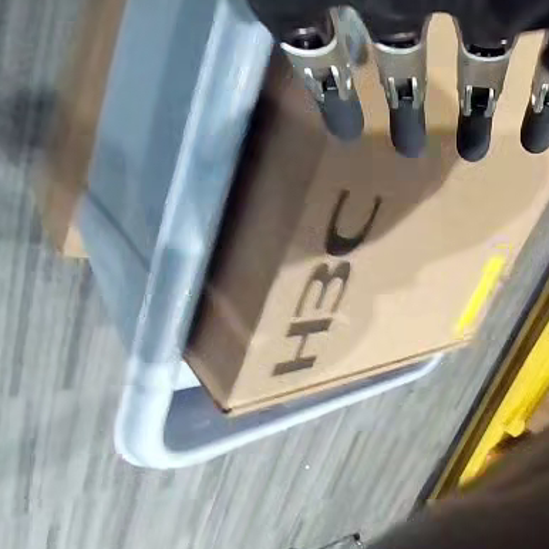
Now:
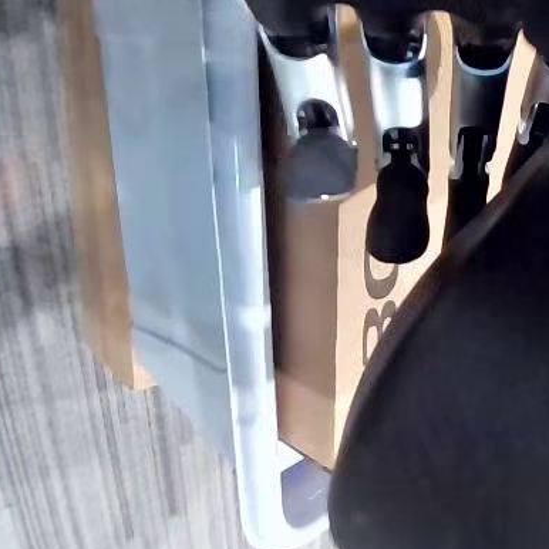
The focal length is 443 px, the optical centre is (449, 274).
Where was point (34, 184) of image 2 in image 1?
[36, 10]
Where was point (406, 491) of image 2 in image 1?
moved
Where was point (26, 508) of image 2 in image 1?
out of view
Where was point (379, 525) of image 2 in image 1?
moved
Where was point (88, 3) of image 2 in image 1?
out of view
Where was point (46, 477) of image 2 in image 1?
out of view
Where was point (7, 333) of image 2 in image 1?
out of view
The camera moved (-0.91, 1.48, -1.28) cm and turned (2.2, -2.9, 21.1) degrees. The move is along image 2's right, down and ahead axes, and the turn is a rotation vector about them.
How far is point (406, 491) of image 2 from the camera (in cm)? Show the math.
Match in image 1: it moved, so can't triangulate
Depth ≈ 6.6 cm
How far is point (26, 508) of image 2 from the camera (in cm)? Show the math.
Match in image 1: out of view, so can't triangulate
Depth ≈ 64.4 cm
